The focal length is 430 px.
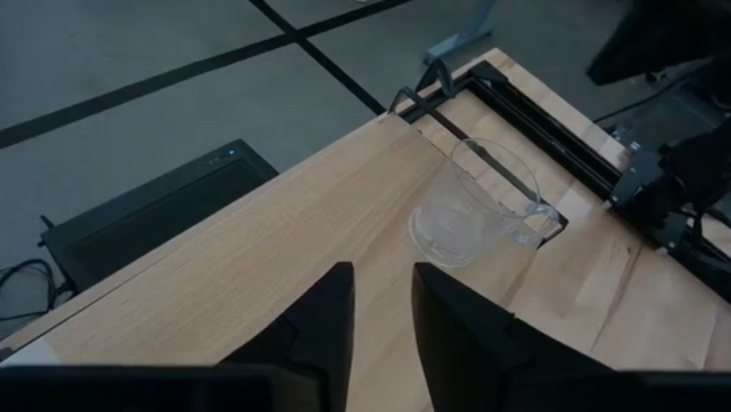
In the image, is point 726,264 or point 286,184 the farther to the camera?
point 726,264

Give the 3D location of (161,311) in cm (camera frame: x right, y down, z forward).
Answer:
(-13.2, 6.8, 27.1)

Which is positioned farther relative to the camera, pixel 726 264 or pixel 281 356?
pixel 726 264

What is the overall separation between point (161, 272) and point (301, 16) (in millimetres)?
2321

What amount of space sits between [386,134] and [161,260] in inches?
9.55

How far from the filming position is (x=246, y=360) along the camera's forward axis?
0.197 ft

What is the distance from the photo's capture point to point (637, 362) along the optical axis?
0.565 m

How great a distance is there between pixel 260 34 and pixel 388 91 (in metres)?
0.702

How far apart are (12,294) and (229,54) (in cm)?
132.2

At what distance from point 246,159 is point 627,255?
0.769 meters

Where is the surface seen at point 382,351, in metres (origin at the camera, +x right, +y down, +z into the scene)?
(0.012, 0.103, 0.305)

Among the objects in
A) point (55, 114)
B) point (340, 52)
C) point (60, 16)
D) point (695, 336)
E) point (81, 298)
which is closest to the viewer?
point (81, 298)

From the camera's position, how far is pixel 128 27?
188.5cm

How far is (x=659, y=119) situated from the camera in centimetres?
250.3

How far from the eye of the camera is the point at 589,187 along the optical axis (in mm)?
741

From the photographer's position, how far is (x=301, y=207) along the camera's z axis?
352 mm

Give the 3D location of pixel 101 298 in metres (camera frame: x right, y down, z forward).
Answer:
(-0.168, 0.058, 0.265)

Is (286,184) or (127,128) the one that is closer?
(286,184)

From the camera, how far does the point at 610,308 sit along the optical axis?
60.2cm

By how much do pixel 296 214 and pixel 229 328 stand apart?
10.5 cm

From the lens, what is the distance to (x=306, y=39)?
2.235 metres

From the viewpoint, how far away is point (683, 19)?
0.295 metres

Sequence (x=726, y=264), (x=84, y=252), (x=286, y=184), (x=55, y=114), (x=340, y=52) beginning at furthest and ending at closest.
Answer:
(x=340, y=52)
(x=55, y=114)
(x=84, y=252)
(x=726, y=264)
(x=286, y=184)
